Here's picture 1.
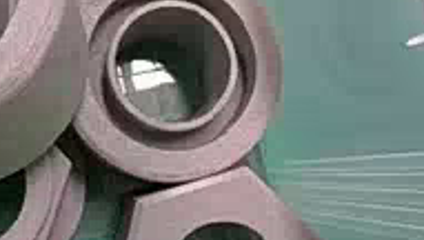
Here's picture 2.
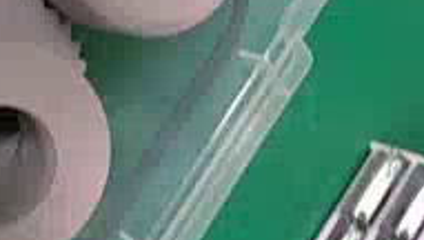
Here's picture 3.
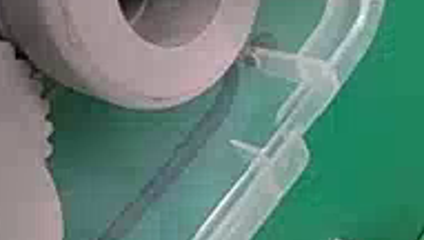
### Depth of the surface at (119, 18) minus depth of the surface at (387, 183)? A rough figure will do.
around -15 inches

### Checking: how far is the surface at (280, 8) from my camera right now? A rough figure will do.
around 9 inches

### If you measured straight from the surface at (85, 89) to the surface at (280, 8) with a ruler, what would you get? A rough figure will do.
around 4 inches

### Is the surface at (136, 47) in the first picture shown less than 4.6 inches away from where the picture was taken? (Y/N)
N

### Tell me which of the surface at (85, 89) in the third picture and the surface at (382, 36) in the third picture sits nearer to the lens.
the surface at (85, 89) in the third picture

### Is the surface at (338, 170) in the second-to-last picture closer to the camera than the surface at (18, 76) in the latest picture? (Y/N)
N

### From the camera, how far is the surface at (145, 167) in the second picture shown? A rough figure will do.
around 9 inches

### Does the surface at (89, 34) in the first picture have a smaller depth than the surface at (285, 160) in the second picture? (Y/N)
Y

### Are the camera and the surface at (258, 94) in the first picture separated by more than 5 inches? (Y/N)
Y

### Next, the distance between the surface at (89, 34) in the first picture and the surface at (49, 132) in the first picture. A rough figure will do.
around 2 inches

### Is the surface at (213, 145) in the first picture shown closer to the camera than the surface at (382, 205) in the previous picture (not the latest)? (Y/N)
Y

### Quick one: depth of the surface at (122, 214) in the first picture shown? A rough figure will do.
around 9 inches

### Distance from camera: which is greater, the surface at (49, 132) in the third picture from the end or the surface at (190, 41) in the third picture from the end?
the surface at (190, 41) in the third picture from the end

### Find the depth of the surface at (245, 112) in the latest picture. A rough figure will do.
around 8 inches

